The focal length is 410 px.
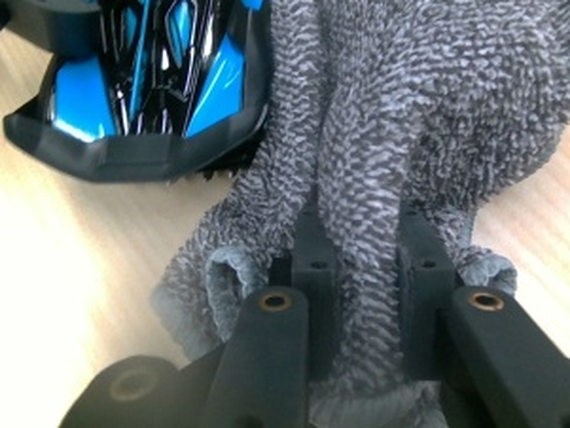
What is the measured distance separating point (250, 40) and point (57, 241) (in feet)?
0.282

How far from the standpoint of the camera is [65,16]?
0.339 feet

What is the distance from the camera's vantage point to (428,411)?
8.2cm

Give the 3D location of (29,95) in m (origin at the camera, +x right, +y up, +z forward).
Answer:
(-0.090, 0.042, 0.153)

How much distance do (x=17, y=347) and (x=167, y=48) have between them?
0.318ft

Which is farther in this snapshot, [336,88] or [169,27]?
[169,27]

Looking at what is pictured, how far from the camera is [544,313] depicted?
10.8 centimetres

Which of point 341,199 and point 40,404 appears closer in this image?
point 341,199

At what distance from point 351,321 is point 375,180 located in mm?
27

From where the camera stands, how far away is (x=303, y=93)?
0.304 feet

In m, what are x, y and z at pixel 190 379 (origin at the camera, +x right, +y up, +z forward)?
(-0.014, -0.025, 0.064)

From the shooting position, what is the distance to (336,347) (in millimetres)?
76

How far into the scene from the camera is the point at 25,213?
139 millimetres

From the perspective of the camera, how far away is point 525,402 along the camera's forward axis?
46 mm

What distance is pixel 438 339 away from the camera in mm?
71

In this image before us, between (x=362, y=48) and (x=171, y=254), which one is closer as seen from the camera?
(x=362, y=48)

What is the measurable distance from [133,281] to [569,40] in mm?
127

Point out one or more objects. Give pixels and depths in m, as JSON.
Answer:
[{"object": "car", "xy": [142, 89], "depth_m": 0.114}]
